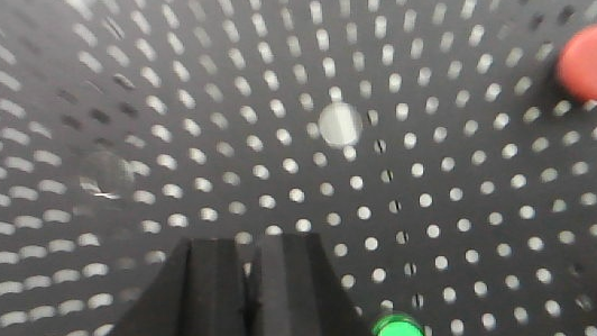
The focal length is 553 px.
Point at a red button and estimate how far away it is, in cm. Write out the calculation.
Pixel: (590, 64)
Edge pixels: (587, 27), (587, 100)
Apparent span = 100 - 27 = 73 px
Physical span ≈ 3.5 cm
Depth = focal length × physical span / apparent span = 553 × 3.5 / 73 = 26.5 cm
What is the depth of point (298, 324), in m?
0.082
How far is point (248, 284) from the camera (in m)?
0.097
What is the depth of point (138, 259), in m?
0.279
